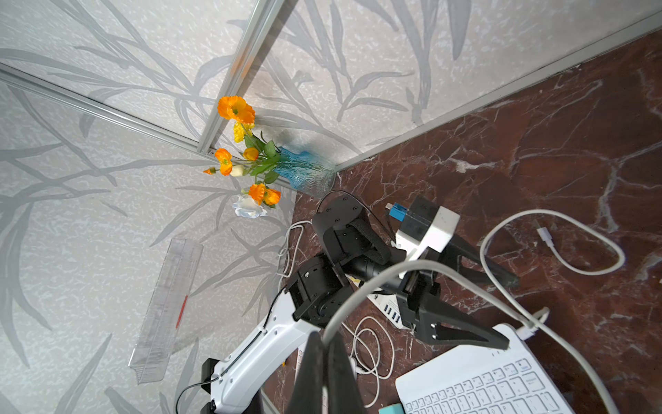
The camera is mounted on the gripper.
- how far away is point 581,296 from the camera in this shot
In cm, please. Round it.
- 27 cm
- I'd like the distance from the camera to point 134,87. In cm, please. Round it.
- 60 cm
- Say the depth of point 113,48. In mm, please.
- 491 mm
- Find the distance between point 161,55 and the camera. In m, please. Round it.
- 0.49 m
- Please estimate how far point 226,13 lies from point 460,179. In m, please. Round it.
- 0.49 m
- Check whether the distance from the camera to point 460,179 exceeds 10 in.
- Yes
